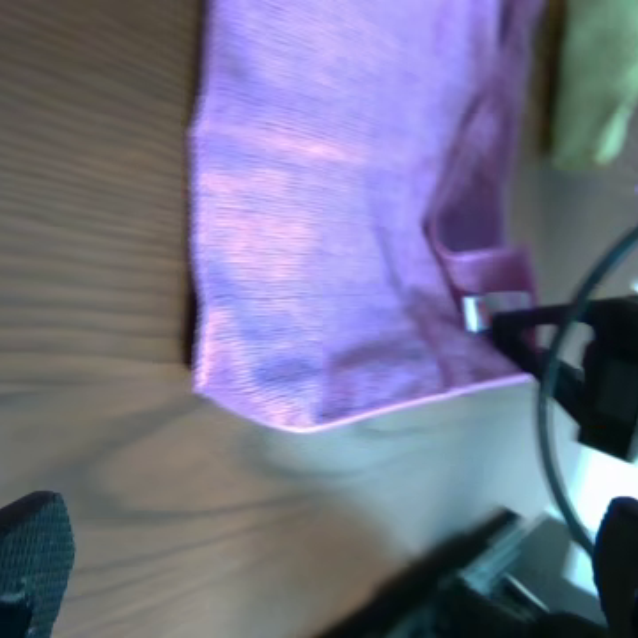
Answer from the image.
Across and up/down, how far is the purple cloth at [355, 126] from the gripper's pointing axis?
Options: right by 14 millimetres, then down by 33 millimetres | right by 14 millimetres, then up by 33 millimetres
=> right by 14 millimetres, then up by 33 millimetres
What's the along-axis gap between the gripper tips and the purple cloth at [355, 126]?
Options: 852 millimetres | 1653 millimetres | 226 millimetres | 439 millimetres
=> 226 millimetres
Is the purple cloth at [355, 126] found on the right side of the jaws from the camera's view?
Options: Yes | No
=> Yes
